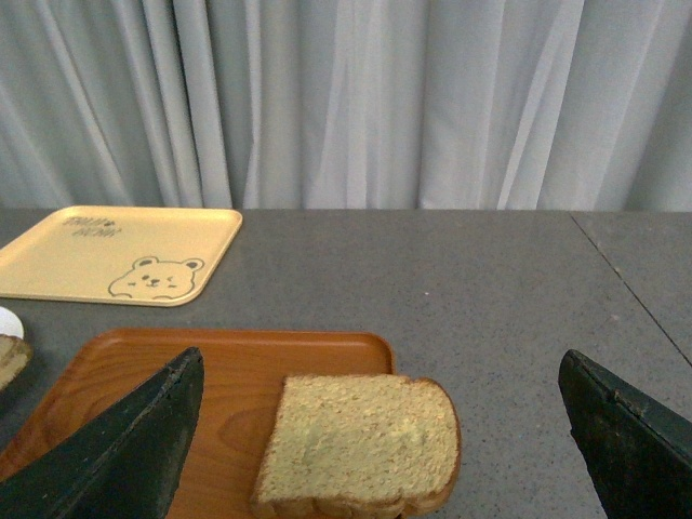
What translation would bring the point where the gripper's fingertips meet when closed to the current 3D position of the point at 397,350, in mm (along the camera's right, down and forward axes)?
(43, 64, 329)

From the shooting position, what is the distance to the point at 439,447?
1.000ft

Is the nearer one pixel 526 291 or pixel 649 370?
pixel 649 370

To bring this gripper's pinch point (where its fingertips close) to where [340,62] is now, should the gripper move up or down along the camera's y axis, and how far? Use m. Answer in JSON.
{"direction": "up", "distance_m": 0.280}

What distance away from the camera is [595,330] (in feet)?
1.476

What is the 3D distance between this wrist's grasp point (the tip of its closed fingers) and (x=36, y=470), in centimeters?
6.6

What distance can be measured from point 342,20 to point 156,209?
40.1 centimetres

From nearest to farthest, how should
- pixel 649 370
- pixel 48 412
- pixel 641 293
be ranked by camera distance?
pixel 48 412, pixel 649 370, pixel 641 293

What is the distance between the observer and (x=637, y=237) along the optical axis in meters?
0.610

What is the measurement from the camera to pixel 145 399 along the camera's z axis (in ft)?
0.257

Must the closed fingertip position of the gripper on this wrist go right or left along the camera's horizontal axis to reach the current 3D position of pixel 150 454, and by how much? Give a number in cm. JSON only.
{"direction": "left", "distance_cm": 4.3}

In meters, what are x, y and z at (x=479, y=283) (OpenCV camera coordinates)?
(0.161, 0.023, 0.520)

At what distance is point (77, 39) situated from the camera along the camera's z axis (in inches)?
22.47

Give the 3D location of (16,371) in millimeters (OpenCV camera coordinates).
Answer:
(-272, 88, 351)

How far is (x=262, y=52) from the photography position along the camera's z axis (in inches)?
22.31

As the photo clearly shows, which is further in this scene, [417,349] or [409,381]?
[417,349]

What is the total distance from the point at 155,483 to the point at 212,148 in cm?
62.2

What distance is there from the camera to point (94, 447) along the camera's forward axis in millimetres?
67

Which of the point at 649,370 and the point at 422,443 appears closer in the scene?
the point at 422,443

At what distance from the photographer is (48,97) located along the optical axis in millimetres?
629

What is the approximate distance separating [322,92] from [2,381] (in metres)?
0.466

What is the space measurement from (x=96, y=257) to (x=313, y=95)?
1.201 feet

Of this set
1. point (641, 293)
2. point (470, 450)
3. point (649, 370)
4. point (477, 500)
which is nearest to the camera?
point (477, 500)

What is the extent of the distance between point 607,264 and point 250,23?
550mm

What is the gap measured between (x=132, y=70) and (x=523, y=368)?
60.8cm

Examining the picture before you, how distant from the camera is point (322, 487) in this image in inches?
11.56

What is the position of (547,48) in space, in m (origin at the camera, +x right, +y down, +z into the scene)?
(0.242, -0.260, 0.512)
